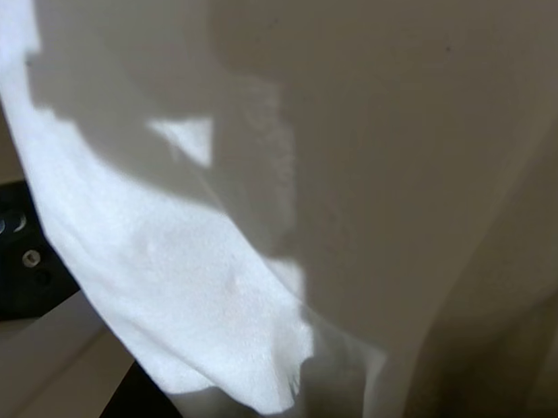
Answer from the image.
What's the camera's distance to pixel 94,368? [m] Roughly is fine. 0.17 m
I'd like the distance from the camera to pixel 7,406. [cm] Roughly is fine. 14 cm
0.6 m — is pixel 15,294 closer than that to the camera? yes
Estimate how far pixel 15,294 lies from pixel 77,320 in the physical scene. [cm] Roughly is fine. 12 cm
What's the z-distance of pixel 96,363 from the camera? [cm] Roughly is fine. 17 cm
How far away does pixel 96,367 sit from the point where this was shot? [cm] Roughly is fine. 17 cm
